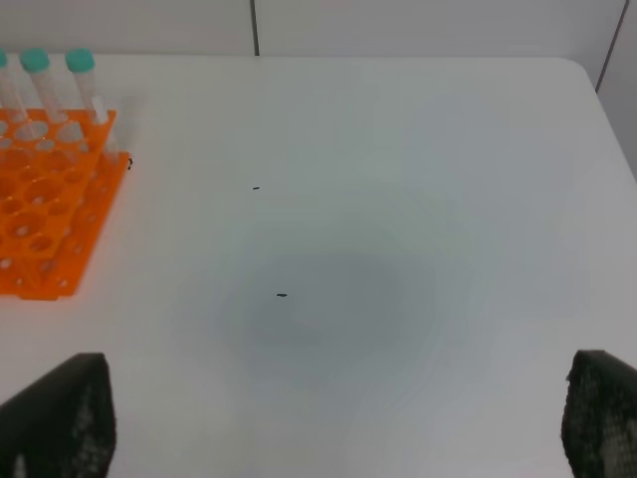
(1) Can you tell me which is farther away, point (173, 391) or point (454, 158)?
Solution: point (454, 158)
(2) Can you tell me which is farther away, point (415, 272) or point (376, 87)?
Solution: point (376, 87)
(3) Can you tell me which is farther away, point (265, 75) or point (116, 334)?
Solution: point (265, 75)
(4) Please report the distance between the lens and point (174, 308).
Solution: 45.0 centimeters
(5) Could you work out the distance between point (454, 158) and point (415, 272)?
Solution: 14.1 centimeters
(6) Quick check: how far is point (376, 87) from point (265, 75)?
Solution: 11.9 centimeters
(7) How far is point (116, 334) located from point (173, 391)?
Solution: 6.5 centimeters
